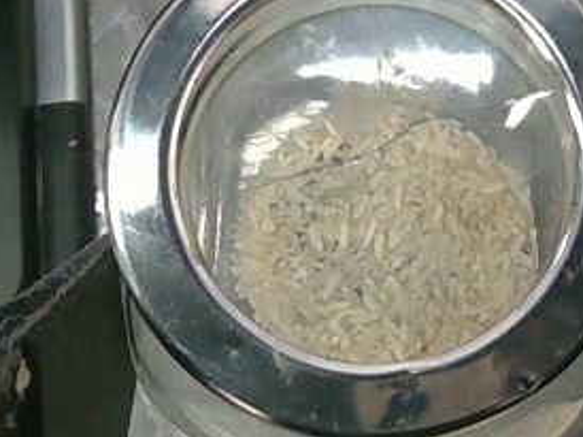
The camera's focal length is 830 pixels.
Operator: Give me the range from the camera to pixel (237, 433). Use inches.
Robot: The camera is 4.5 in from pixel (237, 433).
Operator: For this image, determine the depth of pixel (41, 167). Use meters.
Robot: 0.216 m or so.
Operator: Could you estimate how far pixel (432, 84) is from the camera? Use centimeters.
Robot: The camera is 12.3 cm from pixel (432, 84).
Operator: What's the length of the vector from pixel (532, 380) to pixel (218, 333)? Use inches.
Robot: About 1.6 in.
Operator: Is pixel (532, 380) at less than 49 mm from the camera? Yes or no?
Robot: No.
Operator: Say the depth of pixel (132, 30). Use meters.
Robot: I'd say 0.221 m.
